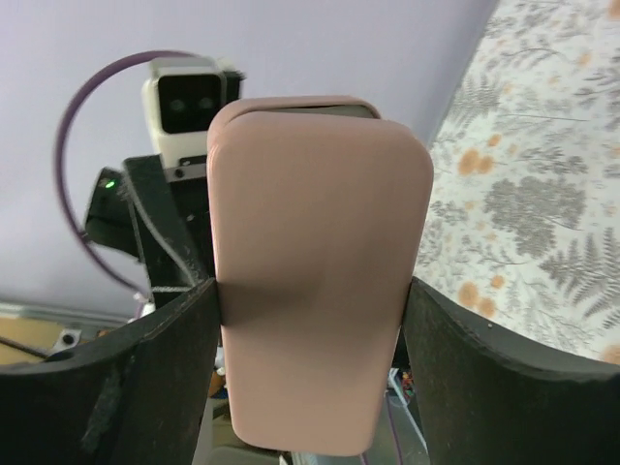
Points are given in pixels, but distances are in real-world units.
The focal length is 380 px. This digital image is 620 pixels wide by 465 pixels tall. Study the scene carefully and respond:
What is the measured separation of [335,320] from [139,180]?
0.14 metres

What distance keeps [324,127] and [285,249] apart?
0.04 meters

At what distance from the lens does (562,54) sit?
501mm

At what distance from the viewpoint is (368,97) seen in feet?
2.45

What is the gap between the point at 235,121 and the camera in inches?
4.41

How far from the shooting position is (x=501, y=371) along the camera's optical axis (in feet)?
0.23

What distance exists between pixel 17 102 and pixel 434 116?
0.76m

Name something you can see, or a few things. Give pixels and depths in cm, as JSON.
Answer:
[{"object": "pink case", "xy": [314, 281], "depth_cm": 13.1}]

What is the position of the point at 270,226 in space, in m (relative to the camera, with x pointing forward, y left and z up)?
(0.123, 0.014, 0.003)

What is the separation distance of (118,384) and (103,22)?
71.6 cm

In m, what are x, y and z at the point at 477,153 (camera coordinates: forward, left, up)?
(0.611, -0.264, 0.134)

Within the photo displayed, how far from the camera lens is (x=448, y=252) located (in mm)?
624

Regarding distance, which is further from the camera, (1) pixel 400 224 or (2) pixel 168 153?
(2) pixel 168 153

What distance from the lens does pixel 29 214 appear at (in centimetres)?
70.8

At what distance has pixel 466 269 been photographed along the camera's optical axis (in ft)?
1.89

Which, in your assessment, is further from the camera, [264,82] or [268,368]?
[264,82]

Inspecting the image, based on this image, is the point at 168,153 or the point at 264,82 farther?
the point at 264,82

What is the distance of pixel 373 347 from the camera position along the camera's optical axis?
0.468 feet
